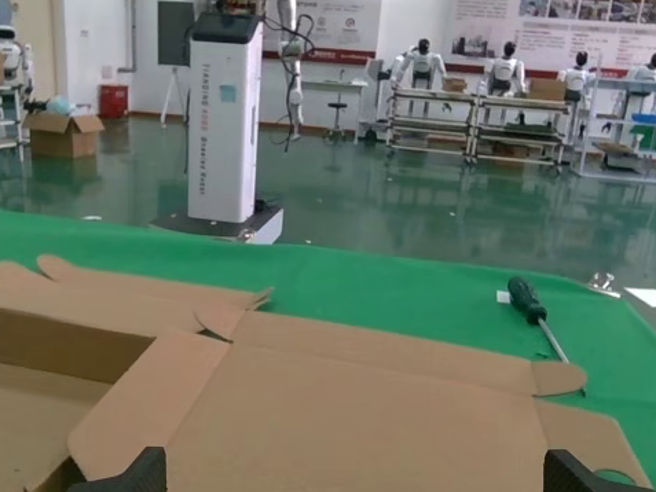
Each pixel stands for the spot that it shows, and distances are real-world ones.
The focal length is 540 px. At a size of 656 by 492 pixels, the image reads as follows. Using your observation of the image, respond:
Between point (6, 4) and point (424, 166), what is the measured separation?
4612 mm

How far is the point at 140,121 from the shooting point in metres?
7.013

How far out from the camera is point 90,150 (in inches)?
209.24

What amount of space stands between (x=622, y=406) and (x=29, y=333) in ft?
1.747

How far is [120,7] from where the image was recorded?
265.52 inches

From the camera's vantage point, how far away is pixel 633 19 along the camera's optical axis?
5.939 metres

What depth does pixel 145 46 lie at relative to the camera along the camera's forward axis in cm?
679.2

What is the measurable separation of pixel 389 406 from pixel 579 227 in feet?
13.220

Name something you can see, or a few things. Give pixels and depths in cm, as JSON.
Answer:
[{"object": "screwdriver", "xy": [532, 307], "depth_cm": 64.9}]

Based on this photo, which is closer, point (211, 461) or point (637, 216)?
point (211, 461)

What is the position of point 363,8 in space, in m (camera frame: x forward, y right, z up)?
(6.236, 0.415, 2.768)

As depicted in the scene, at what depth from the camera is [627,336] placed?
0.635 metres

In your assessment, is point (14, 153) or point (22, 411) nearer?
point (22, 411)

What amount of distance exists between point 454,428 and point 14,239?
0.680 metres

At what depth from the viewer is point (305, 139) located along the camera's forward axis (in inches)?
253.52

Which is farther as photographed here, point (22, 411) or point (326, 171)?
point (326, 171)

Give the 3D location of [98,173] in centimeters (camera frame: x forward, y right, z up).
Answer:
(458.7, -198.7, 62.5)

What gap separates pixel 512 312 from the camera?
0.675 m
